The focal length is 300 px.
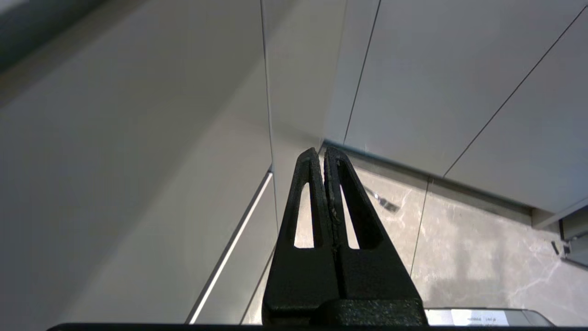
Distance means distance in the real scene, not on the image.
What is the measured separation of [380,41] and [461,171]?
46.9cm

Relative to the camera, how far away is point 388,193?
994 mm

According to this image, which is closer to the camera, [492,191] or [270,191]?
[270,191]

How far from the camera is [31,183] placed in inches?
5.61

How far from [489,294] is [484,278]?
0.139ft

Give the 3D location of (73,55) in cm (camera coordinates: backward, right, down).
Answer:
(-13.9, -10.2, -5.2)

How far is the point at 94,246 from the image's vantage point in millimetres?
192

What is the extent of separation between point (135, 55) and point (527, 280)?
1095 mm

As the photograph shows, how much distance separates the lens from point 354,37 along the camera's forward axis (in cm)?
66.3

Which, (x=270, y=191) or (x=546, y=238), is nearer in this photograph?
(x=270, y=191)

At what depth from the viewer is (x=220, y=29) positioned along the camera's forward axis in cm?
23.6

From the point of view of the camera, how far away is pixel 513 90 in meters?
0.618

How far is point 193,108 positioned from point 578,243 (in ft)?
3.610

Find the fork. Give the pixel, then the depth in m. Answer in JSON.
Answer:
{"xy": [381, 201], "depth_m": 0.979}

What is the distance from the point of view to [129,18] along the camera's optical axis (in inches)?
6.26

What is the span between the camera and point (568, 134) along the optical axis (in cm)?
64.6

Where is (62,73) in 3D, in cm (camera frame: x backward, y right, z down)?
(-13.7, -10.6, -4.4)

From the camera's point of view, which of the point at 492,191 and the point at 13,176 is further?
the point at 492,191
